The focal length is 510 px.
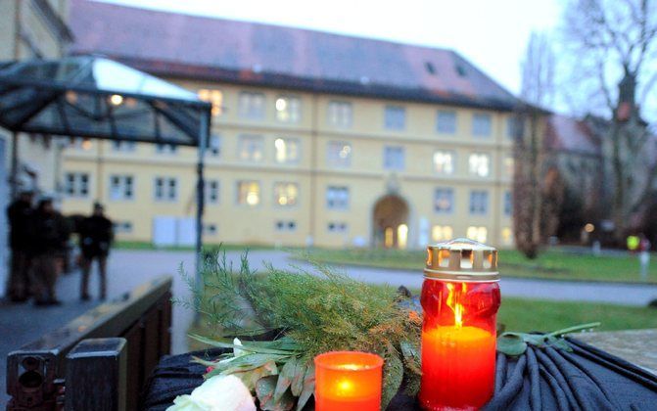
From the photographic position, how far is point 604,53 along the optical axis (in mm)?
21031

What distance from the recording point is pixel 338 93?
3325cm

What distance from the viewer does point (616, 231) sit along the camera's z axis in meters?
32.8

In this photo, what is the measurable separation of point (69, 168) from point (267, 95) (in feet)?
41.7

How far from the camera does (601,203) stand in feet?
148

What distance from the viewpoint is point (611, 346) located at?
183cm

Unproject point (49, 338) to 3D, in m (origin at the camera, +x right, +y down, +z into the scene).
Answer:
(-0.89, 0.42, 1.62)

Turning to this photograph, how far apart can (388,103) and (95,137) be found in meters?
27.7

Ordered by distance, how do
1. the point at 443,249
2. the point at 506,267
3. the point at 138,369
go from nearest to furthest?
the point at 443,249 < the point at 138,369 < the point at 506,267

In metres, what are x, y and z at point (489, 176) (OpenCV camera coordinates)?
(11.55, -2.08, 36.72)

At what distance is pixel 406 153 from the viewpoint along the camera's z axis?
35281mm

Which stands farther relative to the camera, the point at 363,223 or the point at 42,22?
the point at 363,223

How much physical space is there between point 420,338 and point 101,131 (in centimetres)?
864

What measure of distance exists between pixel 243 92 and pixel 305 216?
346 inches

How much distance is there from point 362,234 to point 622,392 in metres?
33.0

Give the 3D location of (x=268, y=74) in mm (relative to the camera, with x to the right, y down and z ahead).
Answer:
(-3798, -8313, 32469)

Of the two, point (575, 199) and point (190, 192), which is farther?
point (575, 199)

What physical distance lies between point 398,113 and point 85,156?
65.7ft

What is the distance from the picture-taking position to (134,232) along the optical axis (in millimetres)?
30984

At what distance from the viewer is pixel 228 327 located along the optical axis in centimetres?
136

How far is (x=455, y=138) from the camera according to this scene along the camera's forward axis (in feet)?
117

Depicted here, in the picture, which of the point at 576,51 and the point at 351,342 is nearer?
the point at 351,342

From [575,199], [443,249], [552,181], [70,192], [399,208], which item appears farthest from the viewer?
[575,199]
